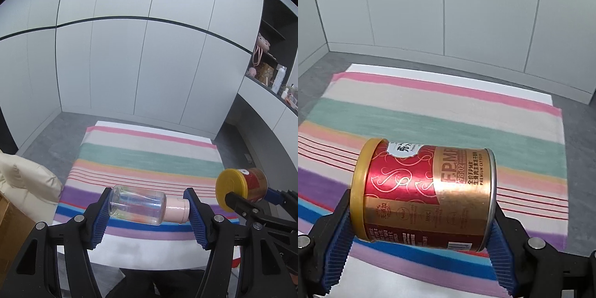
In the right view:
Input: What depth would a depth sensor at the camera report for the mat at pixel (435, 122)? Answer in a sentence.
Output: That's 48.3 centimetres.
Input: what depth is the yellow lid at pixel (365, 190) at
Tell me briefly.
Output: Somewhere near 9.7 centimetres.
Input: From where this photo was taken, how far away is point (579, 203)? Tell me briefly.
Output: Approximately 87.6 centimetres.
